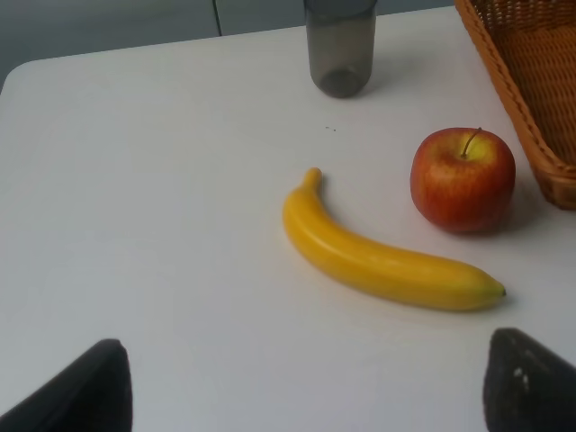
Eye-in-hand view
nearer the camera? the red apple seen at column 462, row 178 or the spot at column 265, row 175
the red apple seen at column 462, row 178
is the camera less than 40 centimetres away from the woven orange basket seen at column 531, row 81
no
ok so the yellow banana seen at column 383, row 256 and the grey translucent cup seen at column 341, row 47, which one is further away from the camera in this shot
the grey translucent cup
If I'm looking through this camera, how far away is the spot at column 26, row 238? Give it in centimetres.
48.0 centimetres
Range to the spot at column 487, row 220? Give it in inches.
16.7 inches
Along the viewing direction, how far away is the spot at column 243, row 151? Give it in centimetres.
53.3 centimetres
